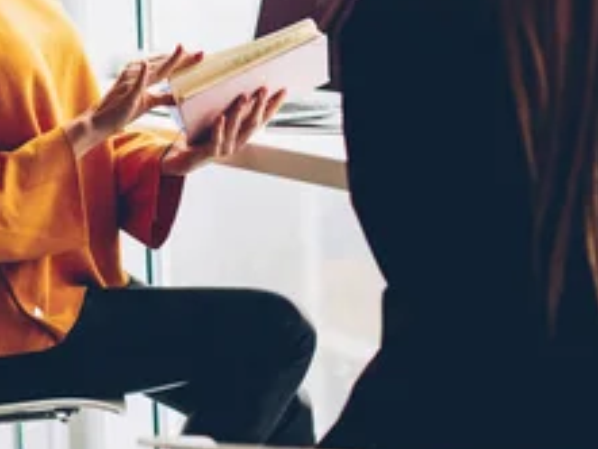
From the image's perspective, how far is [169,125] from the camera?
2148 mm

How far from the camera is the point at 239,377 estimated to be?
1.87m

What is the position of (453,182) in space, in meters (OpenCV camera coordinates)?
(0.11, -0.03, 1.09)

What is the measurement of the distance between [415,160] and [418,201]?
29 mm

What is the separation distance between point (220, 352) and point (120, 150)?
0.30 m

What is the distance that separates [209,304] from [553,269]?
904mm

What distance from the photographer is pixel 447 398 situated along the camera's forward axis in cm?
110

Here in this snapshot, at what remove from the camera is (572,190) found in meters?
1.03

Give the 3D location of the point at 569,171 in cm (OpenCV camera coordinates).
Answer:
(18, -3, 103)

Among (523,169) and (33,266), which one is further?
(33,266)

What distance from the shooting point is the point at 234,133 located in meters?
1.82

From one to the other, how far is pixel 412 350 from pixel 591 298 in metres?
0.14

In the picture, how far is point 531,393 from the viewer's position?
1.08 metres

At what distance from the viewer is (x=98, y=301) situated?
1913 millimetres

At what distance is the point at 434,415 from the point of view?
3.64 feet

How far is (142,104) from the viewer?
1.75 m

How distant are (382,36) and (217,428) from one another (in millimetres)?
874

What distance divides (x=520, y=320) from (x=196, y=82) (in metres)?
0.76

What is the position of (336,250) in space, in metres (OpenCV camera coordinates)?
(0.06, 0.04, 2.50)
